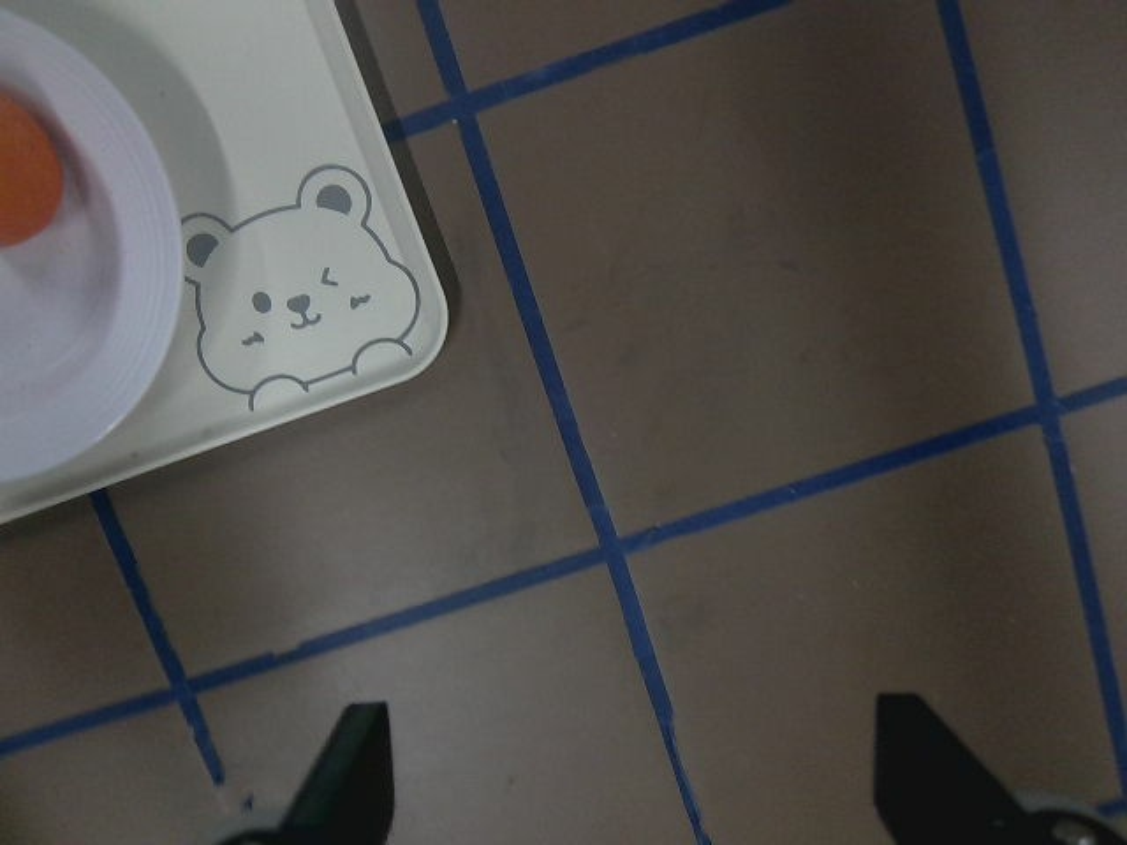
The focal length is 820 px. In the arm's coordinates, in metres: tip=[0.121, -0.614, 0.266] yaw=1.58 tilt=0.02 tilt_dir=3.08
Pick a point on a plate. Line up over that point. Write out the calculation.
Plate: pixel (92, 291)
Spot straight below the gripper: (591, 489)
Offset right in the picture ≈ -0.246 m
Offset up in the picture ≈ 0.106 m
Picture right, in the arm's axes = (cos(yaw), sin(yaw)) = (cos(1.58), sin(1.58)) = (-0.009, 1.000)
Picture up, in the arm's axes = (-sin(yaw), cos(yaw)) = (-1.000, -0.009)
Move = offset right × picture right + offset up × picture up = -0.246 × (-0.009, 1.000) + 0.106 × (-1.000, -0.009) = (-0.104, -0.247) m
Goal = tip + move = (0.121, -0.614) + (-0.104, -0.247) = (0.017, -0.861) m
Length of the move = √((-0.104)² + (-0.247)²) = 0.268 m
Lined up before moving (within 0.02 m)? 0.268 ≥ 0.02, so no
